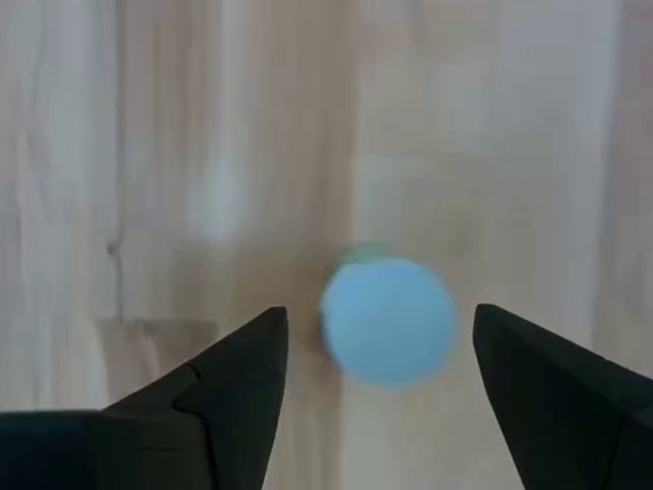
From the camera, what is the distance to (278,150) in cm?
14.4

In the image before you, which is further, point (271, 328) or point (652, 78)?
point (652, 78)

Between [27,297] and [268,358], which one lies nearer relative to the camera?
[268,358]

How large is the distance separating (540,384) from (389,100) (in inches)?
3.95

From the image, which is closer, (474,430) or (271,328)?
(271,328)

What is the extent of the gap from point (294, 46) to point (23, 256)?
0.110m

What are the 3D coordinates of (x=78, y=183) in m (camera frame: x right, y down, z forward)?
(-0.079, -0.020, 0.143)

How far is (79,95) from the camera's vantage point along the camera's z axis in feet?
0.463

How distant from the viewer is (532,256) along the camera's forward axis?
148 mm

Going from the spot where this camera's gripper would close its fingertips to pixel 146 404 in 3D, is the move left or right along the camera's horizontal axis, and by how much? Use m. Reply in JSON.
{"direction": "left", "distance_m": 0.038}

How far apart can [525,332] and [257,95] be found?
10.6 cm

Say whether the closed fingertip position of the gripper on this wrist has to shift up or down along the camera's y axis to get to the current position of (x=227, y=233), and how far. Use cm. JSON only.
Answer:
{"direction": "up", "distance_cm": 2.4}

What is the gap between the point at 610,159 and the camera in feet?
0.481

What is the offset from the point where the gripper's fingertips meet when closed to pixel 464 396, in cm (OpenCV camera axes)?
(3.5, 3.3, 4.2)

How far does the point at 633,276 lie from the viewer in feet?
0.491

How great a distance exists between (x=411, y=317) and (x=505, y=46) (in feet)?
0.350

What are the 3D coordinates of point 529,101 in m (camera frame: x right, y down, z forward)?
(0.068, -0.048, 0.145)

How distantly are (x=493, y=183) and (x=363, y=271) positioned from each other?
0.268 ft

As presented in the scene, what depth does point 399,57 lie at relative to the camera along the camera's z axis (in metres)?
0.143

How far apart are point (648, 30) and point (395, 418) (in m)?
0.157

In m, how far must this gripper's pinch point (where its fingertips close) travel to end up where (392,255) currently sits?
0.043

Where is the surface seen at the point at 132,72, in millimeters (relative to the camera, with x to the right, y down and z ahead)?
(-61, -54, 141)

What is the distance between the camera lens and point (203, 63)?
0.463 ft

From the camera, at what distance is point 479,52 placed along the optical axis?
0.469 feet

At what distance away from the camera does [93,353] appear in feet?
0.483
